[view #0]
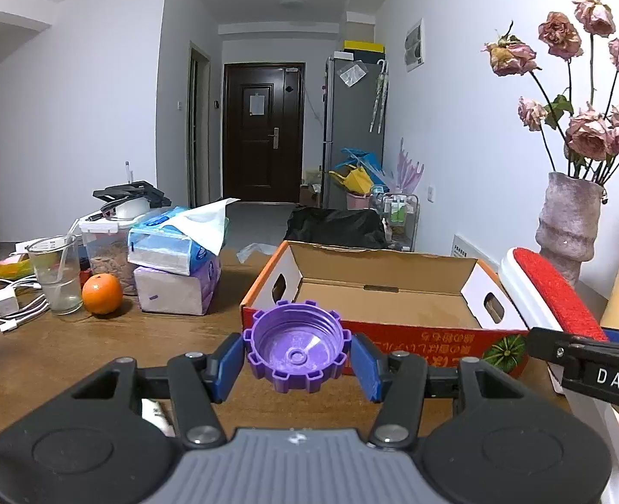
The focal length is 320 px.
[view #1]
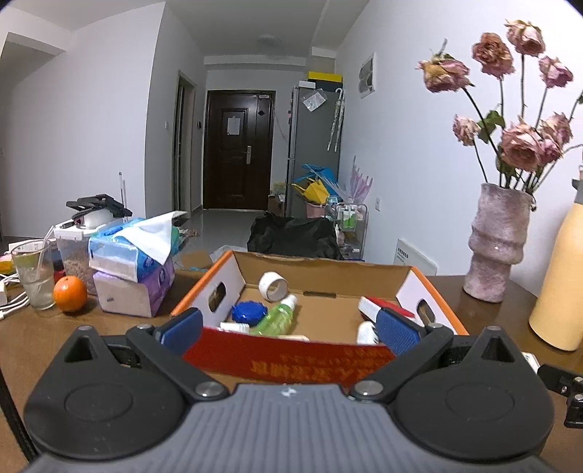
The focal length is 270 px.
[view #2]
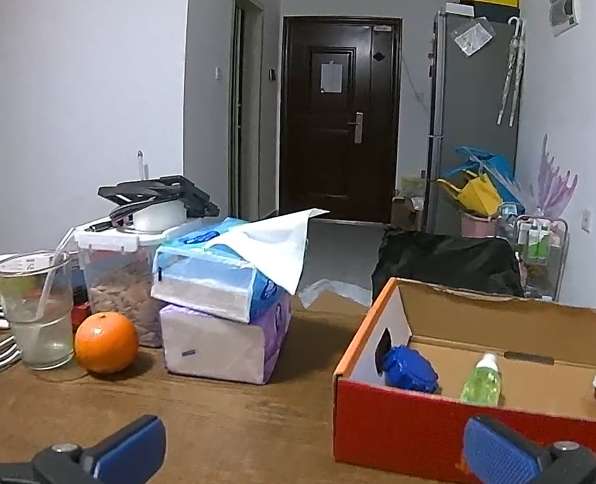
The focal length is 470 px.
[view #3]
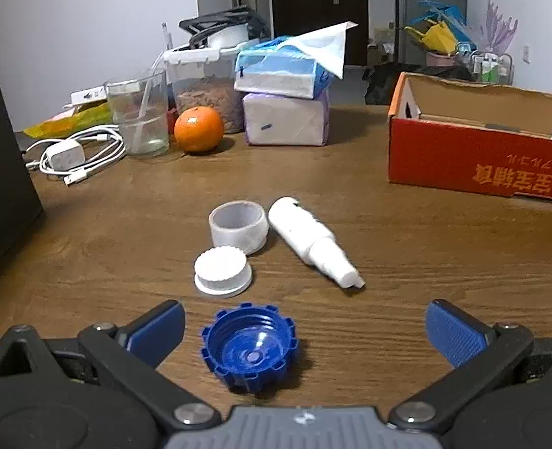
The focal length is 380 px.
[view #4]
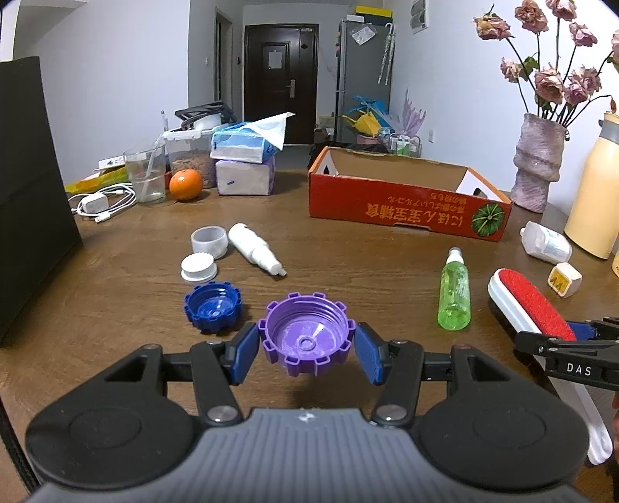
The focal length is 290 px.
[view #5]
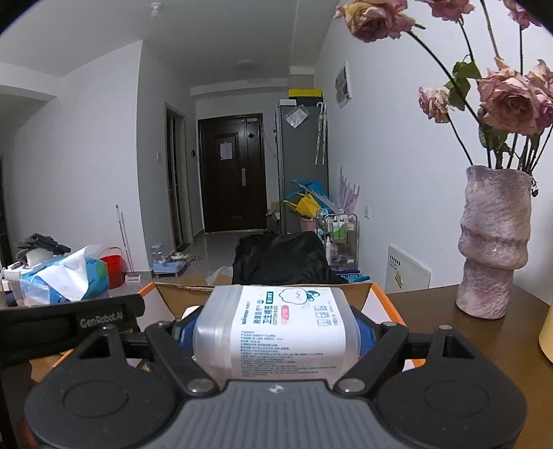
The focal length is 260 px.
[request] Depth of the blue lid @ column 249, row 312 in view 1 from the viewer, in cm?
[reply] 38.2cm.
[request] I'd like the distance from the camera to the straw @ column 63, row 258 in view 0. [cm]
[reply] Around 37.4cm.
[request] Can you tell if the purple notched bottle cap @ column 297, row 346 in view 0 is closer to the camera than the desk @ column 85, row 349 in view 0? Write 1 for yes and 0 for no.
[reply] 1
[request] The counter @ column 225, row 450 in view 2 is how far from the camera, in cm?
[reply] Roughly 32.0cm.
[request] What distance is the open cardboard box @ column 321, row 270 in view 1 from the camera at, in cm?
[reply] 47.4cm from the camera.
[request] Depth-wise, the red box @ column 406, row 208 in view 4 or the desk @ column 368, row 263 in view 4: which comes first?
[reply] The desk is nearer.
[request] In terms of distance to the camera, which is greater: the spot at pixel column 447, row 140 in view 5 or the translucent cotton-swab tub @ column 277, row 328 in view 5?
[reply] I think the spot at pixel column 447, row 140 in view 5.
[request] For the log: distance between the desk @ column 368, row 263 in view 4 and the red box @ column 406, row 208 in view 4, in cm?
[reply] Around 12.8cm.
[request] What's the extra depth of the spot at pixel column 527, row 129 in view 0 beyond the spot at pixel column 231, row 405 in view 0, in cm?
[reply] Just about 62.0cm.
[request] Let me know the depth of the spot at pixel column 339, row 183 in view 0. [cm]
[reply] Estimated at 288.4cm.
